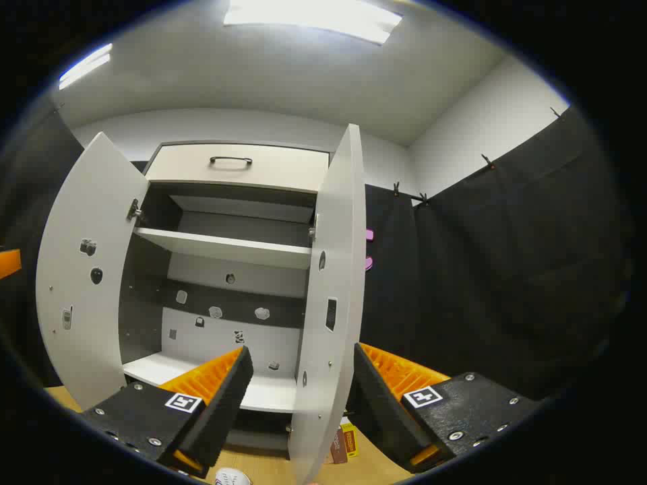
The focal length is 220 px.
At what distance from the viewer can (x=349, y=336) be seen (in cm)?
19.1

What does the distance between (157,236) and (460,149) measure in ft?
6.47

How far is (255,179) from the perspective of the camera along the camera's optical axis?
0.49m

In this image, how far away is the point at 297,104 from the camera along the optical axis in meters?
1.68

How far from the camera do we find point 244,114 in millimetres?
1622

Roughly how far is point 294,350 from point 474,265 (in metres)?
0.75

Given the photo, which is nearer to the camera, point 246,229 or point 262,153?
point 262,153

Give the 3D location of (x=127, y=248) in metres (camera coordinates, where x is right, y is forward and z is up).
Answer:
(-0.497, 0.378, -0.013)

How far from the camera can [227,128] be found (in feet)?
4.98

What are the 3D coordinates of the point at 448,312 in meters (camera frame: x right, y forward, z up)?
(0.521, 0.730, -0.316)

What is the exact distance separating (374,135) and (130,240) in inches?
93.37

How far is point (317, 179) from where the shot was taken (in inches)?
20.30

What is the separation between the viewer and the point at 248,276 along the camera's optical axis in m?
0.66

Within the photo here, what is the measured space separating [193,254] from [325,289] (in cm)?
54.3

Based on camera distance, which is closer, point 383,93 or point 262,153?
point 262,153

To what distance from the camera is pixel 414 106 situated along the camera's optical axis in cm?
154.4
